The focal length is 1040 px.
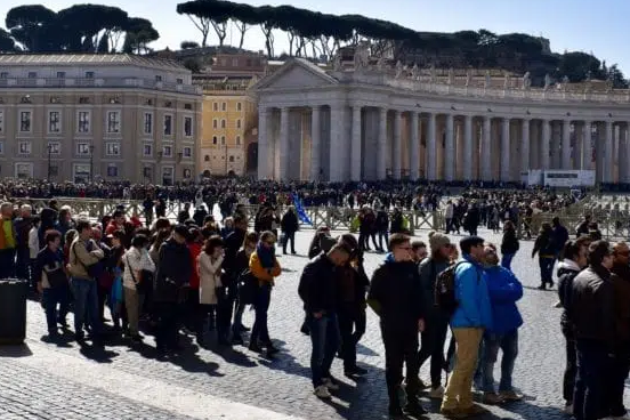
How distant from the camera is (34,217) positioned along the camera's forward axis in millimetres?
16458

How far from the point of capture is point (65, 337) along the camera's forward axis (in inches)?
498

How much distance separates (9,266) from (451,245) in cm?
872

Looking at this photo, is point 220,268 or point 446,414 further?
point 220,268

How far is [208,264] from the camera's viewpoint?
11.8 meters

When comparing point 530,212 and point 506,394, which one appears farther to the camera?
point 530,212

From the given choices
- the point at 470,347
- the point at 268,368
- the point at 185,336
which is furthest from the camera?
the point at 185,336

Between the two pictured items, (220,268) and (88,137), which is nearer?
(220,268)

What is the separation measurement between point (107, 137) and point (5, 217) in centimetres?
6452

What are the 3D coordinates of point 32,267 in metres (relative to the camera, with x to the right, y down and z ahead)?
(-3.93, 0.80, 14.51)

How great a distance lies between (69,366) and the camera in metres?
10.7

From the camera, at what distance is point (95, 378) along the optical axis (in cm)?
1013

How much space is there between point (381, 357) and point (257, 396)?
258 cm

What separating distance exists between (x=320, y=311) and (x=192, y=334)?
4103mm

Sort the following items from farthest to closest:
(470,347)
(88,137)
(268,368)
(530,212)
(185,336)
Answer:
(88,137) → (530,212) → (185,336) → (268,368) → (470,347)

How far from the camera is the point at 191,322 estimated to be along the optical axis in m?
13.0

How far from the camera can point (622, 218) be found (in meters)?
36.2

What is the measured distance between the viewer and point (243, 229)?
13164 mm

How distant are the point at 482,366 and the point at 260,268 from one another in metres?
3.20

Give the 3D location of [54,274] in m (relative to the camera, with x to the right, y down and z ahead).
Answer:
(-3.11, 0.77, 12.47)

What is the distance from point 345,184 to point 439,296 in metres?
56.7

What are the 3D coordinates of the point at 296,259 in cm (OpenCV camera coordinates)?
(-45, 118, 2498)

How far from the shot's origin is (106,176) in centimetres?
7849
